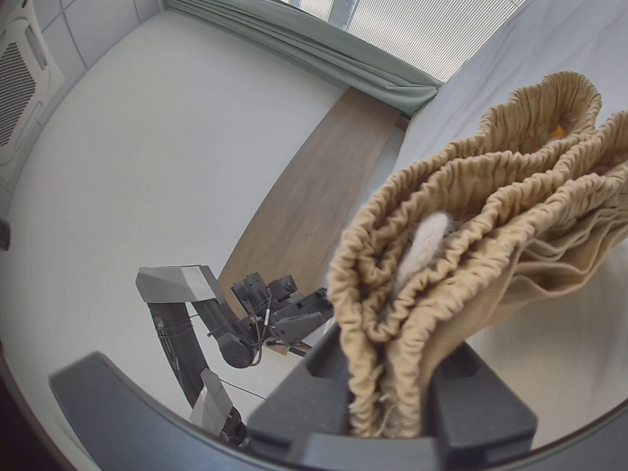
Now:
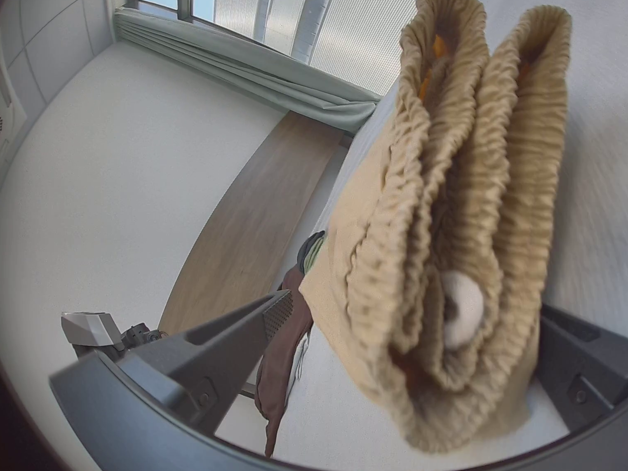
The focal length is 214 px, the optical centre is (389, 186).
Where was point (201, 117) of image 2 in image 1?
[263, 87]
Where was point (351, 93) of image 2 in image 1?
[412, 75]
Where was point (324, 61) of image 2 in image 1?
[390, 44]
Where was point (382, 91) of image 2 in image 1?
[441, 76]
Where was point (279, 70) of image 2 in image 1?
[346, 48]
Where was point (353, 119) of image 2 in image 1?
[414, 101]
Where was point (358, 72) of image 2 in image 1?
[423, 57]
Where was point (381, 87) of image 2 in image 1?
[443, 73]
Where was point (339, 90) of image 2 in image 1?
[403, 72]
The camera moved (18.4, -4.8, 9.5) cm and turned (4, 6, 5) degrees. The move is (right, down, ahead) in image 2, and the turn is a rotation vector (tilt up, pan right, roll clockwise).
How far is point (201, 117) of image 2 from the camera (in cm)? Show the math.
Match in image 1: (263, 87)
Lens distortion: too large to triangulate
Depth ≈ 99.9 cm
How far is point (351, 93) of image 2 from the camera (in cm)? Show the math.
Match in image 1: (412, 75)
Lens distortion: too large to triangulate
Depth ≈ 113.8 cm
